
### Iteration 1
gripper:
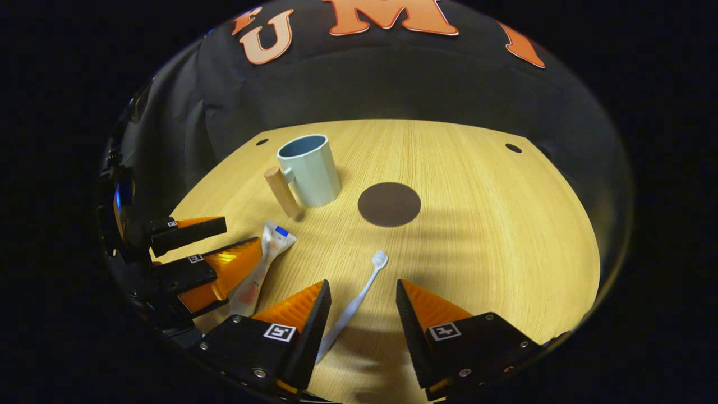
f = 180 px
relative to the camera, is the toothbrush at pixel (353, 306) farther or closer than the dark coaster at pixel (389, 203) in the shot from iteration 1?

closer

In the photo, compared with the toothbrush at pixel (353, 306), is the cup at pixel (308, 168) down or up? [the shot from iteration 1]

up


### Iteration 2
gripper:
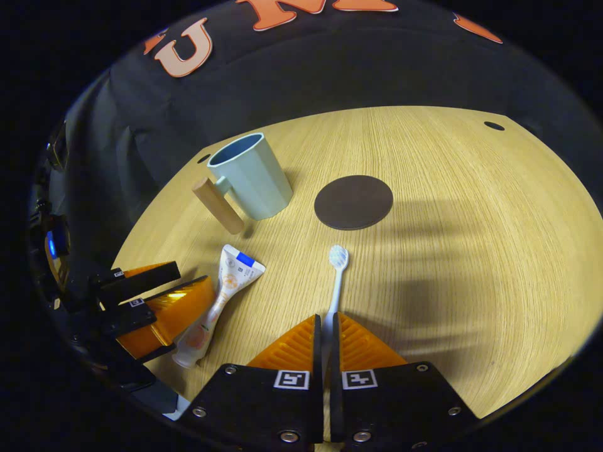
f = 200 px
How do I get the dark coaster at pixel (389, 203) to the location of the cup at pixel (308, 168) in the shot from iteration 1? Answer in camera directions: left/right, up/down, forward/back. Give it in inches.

left by 3.9 inches, up by 1.9 inches, back by 1.3 inches

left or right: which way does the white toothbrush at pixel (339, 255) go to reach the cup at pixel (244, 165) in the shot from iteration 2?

left

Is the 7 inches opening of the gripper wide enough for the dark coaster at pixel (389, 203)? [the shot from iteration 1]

yes

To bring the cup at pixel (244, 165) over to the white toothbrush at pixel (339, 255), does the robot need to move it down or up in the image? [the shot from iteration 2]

down

